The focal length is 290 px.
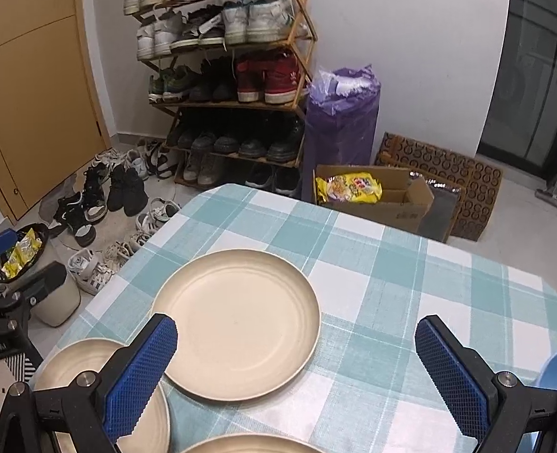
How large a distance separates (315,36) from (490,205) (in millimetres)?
889

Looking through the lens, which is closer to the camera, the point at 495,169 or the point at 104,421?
the point at 104,421

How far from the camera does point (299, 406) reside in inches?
9.69

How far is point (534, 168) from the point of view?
1.240 m

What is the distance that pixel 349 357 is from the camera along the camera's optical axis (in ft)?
0.932

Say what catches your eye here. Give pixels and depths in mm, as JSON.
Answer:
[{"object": "checked tablecloth", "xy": [377, 269], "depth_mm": 372}]

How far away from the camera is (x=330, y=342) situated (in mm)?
300

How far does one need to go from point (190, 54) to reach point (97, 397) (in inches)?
52.40

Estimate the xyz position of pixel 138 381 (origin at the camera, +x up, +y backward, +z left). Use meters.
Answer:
(-0.048, -0.075, 0.046)

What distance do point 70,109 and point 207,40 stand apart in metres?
1.293

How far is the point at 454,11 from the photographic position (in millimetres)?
600

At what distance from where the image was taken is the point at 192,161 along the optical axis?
1.310m

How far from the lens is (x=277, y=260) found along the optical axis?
0.360 metres

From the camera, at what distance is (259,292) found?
34.6 centimetres

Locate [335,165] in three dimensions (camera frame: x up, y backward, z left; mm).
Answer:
(180, -834, -166)

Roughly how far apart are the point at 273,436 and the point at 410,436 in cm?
13.9

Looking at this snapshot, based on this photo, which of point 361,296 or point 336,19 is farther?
point 336,19

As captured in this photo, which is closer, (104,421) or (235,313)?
(104,421)
